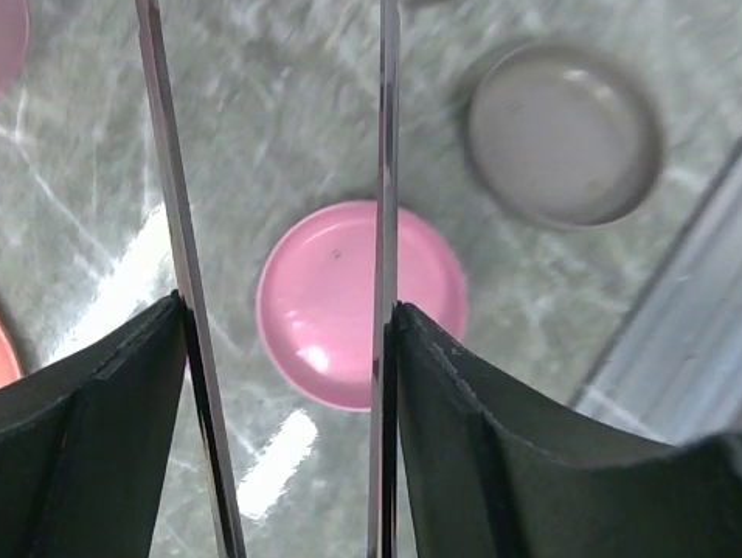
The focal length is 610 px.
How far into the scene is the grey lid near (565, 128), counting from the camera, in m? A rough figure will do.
0.37 metres
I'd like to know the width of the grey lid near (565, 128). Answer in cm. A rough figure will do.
11 centimetres
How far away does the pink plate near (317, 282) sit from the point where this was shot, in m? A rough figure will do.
0.35 metres
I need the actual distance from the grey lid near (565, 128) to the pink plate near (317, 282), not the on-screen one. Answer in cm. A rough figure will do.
18 centimetres
